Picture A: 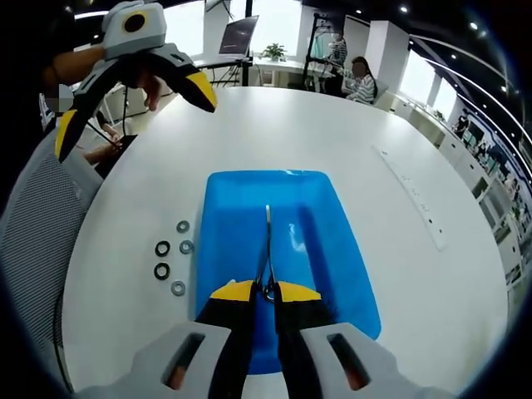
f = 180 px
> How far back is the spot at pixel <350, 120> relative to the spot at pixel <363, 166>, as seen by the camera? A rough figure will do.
That's about 161 mm.
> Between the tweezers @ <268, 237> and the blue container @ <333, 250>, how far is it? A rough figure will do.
68 mm
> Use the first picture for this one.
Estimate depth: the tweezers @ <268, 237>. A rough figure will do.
The depth is 180 mm.
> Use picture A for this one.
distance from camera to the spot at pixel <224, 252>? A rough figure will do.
I'd say 168 mm.
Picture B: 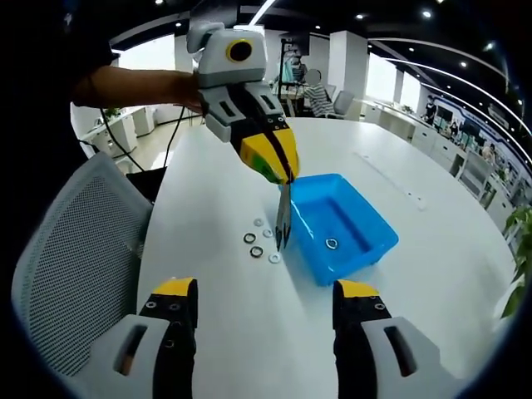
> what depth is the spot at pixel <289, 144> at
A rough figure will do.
Estimated at 148 mm.
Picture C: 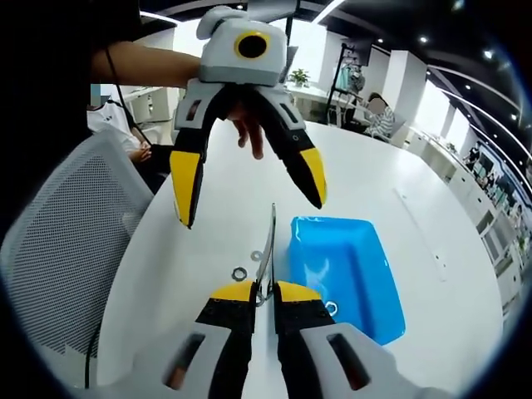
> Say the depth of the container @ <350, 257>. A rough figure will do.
It's about 233 mm away.
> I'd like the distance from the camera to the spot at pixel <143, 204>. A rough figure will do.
Roughly 263 mm.
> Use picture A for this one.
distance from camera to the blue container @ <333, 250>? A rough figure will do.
154 mm or so.
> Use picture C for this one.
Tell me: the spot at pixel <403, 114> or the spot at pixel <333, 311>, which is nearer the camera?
The spot at pixel <333, 311> is closer to the camera.
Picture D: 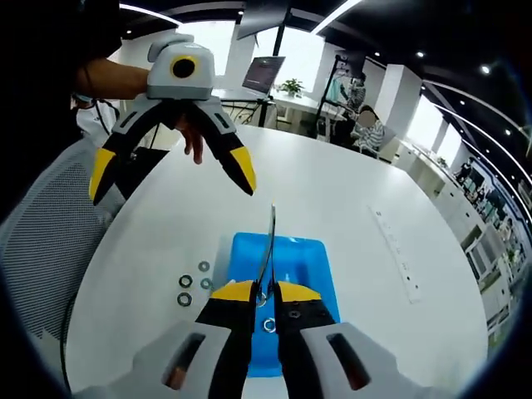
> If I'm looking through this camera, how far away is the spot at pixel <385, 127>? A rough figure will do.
It's about 1699 mm away.
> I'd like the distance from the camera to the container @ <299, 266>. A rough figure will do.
I'd estimate 250 mm.
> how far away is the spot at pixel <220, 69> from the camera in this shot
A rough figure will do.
Roughly 3021 mm from the viewpoint.
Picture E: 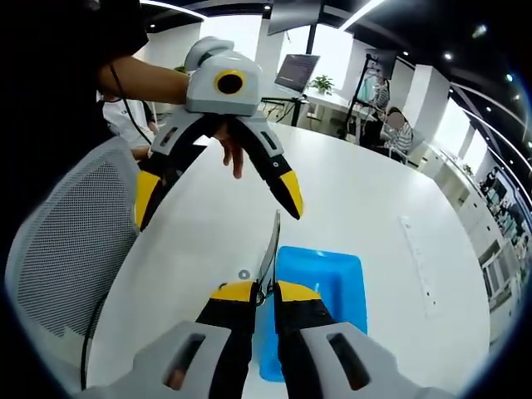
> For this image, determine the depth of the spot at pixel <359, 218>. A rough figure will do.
Estimated at 362 mm.
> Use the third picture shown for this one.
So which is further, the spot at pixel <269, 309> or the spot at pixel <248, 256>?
The spot at pixel <248, 256>, by depth.
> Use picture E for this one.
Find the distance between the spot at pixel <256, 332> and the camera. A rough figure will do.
Roughly 180 mm.
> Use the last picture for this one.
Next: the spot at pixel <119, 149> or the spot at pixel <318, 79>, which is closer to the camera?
Looks like the spot at pixel <119, 149>.
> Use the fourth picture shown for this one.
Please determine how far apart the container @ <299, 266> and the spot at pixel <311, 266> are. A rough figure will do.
Around 22 mm, point to point.
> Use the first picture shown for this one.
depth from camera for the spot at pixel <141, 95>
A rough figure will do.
Estimated at 2104 mm.
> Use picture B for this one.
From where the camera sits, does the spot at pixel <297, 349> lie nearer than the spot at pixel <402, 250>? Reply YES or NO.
YES
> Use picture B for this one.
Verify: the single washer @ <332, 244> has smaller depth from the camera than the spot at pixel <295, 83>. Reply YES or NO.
YES
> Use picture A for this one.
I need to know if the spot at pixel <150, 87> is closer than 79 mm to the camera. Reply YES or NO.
NO
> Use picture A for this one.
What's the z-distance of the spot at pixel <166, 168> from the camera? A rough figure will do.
Roughly 247 mm from the viewpoint.
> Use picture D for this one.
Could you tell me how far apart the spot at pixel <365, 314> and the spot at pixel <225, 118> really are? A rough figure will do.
roughly 337 mm
